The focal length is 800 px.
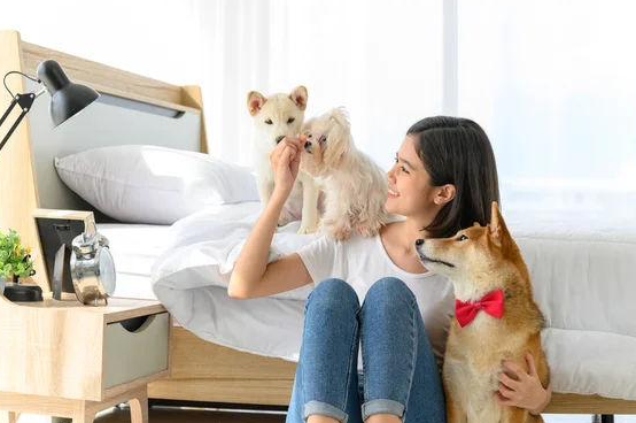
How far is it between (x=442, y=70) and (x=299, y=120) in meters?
2.07

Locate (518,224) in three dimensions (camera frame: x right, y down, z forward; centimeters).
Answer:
(51, 3, 205)

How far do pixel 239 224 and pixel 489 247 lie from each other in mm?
838

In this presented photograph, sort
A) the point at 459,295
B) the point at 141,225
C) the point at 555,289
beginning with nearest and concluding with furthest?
the point at 459,295
the point at 555,289
the point at 141,225

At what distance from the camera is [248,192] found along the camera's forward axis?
273cm

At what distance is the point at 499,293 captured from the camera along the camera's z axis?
4.92 ft

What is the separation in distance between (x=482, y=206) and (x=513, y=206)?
90.9 inches

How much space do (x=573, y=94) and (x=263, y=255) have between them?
2.59m

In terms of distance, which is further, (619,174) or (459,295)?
(619,174)

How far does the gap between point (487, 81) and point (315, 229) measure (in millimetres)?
2165

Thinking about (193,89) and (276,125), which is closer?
(276,125)

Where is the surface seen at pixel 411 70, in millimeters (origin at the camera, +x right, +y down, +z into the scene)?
(470, -707, 4025)

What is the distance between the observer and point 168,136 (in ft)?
11.2

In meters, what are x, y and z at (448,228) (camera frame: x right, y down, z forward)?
(0.28, 0.04, 1.70)

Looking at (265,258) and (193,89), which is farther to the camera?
(193,89)

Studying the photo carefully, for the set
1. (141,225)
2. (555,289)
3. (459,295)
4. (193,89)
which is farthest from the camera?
(193,89)

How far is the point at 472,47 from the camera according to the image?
3982 millimetres

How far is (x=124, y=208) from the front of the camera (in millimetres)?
2597

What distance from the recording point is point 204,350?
6.85 feet

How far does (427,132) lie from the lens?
1.71m

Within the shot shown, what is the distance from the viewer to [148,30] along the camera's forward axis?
4.00 metres

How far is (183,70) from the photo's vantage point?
13.5ft

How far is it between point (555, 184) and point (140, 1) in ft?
7.31
